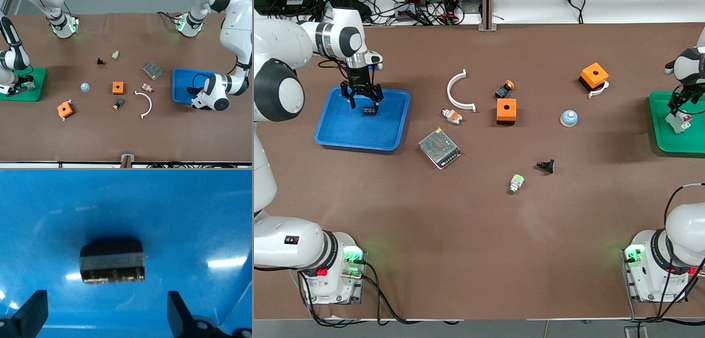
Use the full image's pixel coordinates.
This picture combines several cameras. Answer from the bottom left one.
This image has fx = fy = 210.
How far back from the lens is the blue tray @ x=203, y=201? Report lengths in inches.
5.4in.

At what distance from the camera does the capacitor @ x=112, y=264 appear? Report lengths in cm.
14.2cm.

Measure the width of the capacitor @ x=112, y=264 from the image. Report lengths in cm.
2.7cm.

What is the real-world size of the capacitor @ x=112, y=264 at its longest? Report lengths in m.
0.044m.

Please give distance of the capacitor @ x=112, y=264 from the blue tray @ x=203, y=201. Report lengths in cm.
7.5cm.

